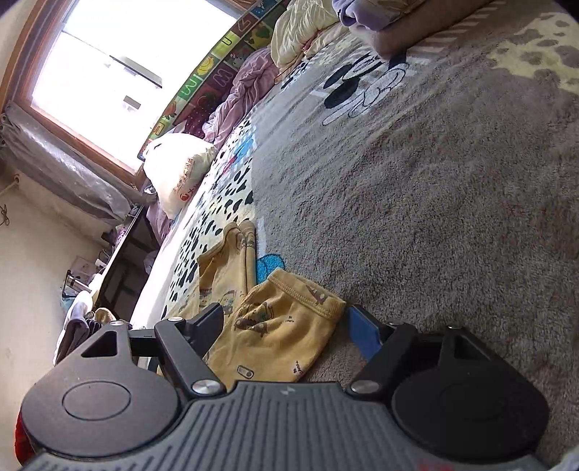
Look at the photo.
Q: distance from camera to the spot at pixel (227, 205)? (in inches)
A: 18.4 inches
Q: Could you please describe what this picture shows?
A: A robot or hand-held gripper's black fingers are in front of a bed with a grey patterned cover, with a crumpled yellowish-tan garment lying on it and a bright window behind.
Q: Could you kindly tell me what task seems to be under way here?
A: The gripper seems to be handling or folding a garment on a bed.
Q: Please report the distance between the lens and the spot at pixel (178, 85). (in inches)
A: 58.8 inches
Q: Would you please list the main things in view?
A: Gripper, bed, grey bedcover, tan-yellow garment, pillow, folded fabric, window, curtain
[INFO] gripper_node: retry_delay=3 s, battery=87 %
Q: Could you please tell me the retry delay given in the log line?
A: 3 s
